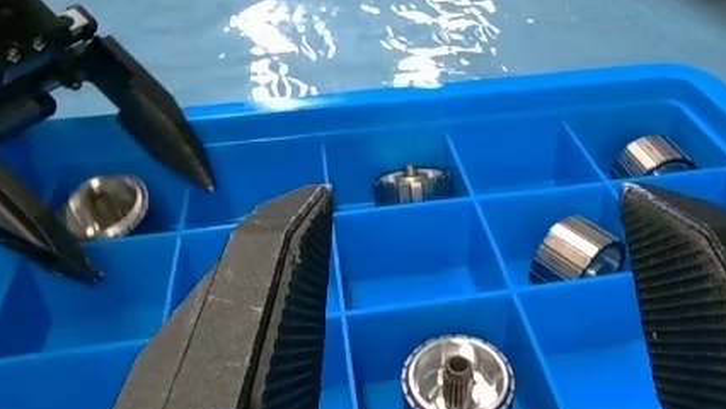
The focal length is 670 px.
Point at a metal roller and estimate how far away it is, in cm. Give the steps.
Pixel: (575, 249)
Edge pixels: (573, 216), (579, 277)
Apparent size = sqrt((579 - 573)^2 + (277 - 216)^2) = 61 px
True size: about 2.2 cm
Distance = focal length * true size / apparent size = 670 * 2.2 / 61 = 24.2 cm
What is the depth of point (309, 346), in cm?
7.9
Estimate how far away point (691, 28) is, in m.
0.47
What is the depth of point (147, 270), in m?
0.23
